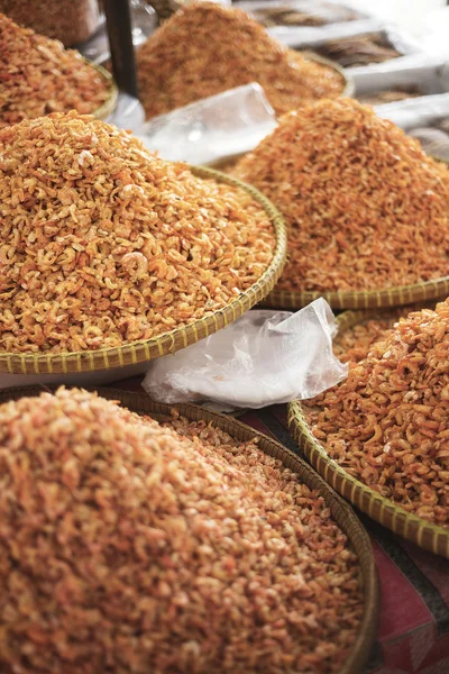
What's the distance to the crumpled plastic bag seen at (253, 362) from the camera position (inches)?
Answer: 51.2
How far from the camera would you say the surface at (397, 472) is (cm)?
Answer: 113.1
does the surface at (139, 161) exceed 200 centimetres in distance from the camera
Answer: no
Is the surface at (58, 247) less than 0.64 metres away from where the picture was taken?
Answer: no
